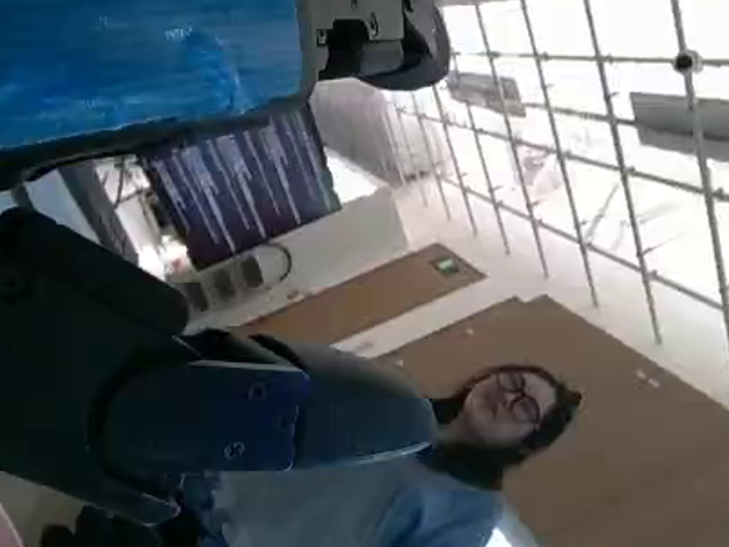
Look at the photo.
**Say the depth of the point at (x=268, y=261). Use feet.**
16 feet.

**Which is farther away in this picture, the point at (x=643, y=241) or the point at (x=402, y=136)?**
The point at (x=402, y=136).

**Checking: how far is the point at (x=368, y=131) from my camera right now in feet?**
17 feet.

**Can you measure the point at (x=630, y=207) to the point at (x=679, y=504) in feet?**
6 feet.

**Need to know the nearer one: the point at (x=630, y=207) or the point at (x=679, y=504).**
The point at (x=679, y=504).

